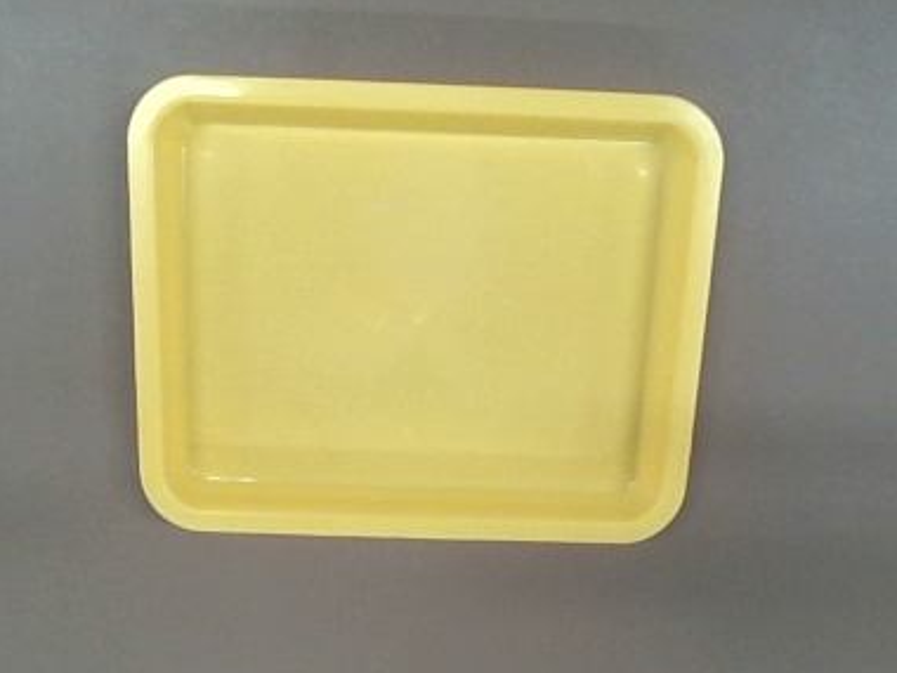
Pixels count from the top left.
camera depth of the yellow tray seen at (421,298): 56 cm
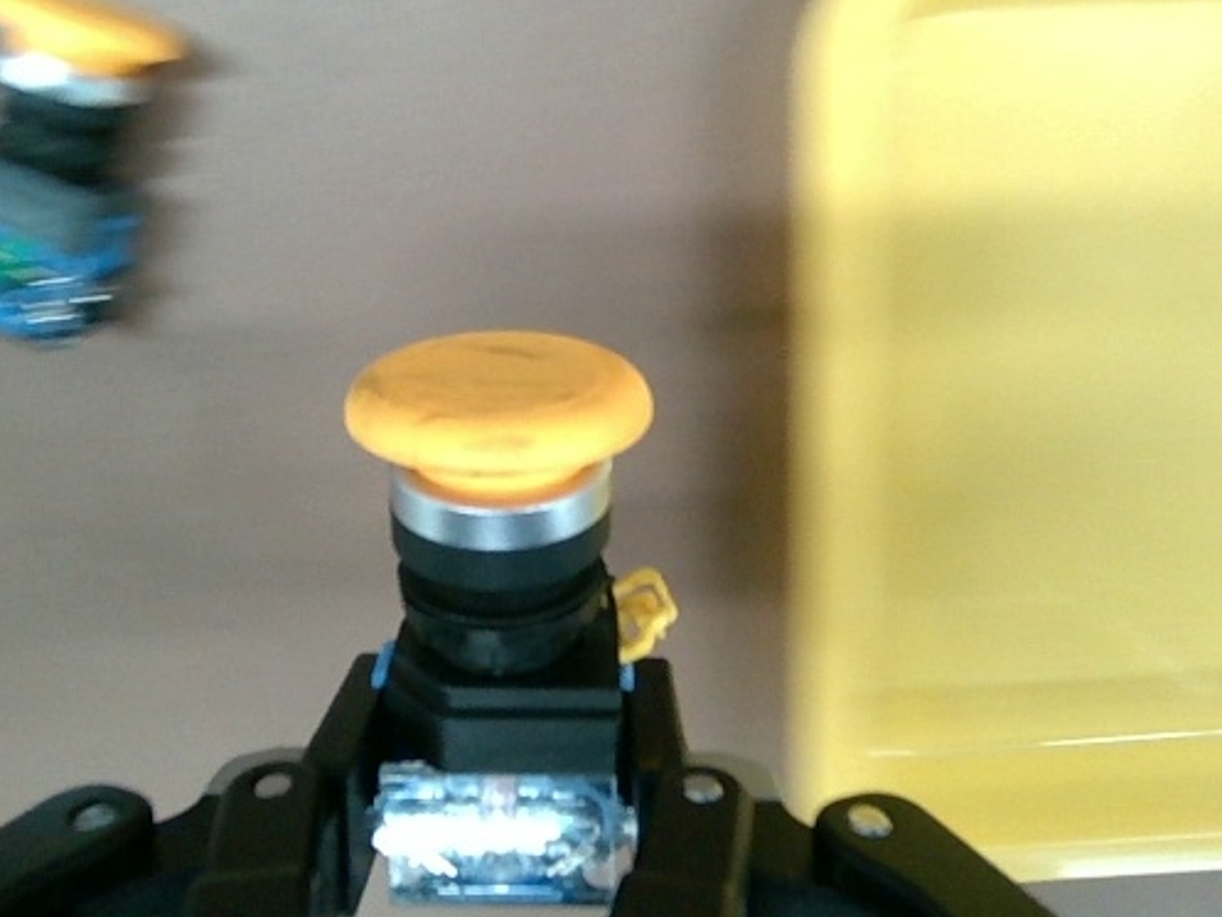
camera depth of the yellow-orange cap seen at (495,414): 12 cm
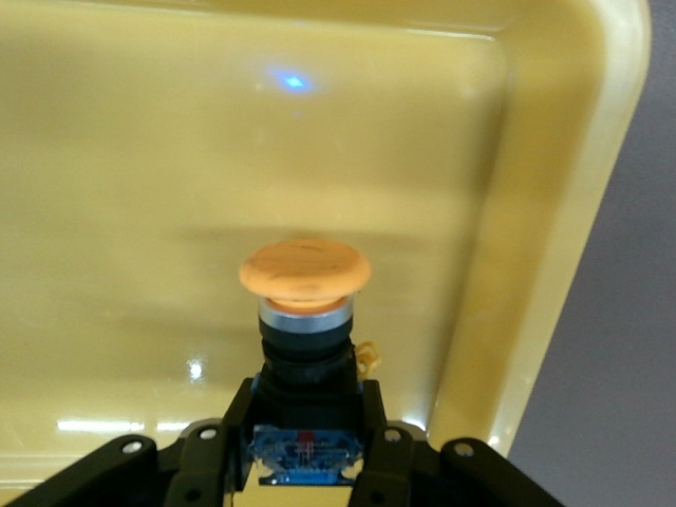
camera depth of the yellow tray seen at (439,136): 14 cm
